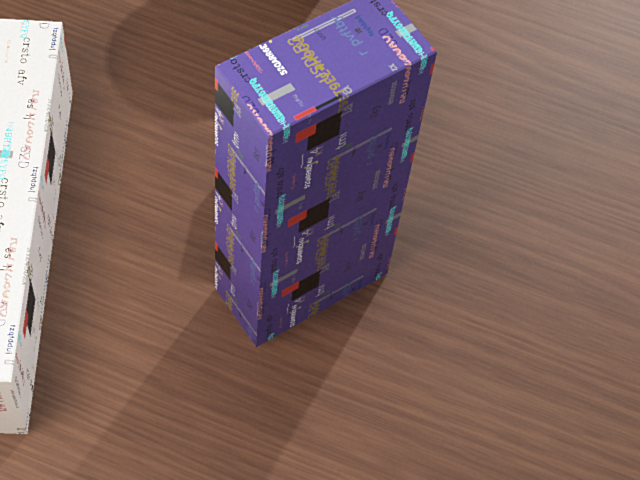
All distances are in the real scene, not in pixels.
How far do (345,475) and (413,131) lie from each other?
0.592 feet

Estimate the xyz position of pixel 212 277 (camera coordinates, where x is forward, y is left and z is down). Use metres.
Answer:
(0.744, 0.058, 0.020)

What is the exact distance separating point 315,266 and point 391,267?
0.080 m

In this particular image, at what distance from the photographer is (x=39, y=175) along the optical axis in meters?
0.693

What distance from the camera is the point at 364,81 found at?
57.2 cm

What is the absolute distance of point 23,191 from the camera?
2.254 feet

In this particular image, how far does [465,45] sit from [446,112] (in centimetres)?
5.2

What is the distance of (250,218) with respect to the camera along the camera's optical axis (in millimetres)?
627

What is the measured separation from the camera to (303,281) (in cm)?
69.2

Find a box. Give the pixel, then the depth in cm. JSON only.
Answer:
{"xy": [315, 161], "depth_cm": 59.6}

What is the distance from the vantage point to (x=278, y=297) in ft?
2.261

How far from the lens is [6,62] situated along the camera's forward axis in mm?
725

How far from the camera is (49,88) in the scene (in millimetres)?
719

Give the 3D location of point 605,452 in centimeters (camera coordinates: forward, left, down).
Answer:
(70.8, -14.6, 10.8)

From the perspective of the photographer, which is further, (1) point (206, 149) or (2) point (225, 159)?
(1) point (206, 149)

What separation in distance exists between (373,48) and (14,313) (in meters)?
0.215

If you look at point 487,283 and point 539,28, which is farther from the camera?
point 539,28

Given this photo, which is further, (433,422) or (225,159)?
(433,422)
